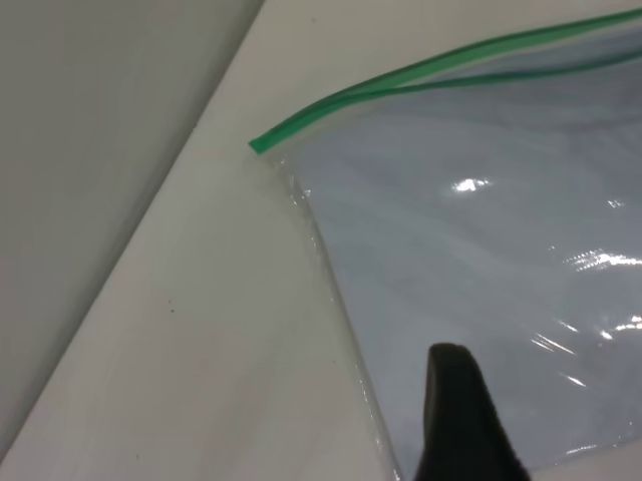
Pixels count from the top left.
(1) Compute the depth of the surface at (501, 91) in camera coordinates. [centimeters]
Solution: 37.2 cm.
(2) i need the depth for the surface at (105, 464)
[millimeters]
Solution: 406 mm.
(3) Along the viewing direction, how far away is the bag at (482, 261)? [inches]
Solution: 13.9 in.
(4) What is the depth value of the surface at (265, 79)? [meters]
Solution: 0.430 m.
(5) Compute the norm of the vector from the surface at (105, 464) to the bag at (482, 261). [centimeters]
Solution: 27.5 cm.
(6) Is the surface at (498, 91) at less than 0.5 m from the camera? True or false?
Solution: True.
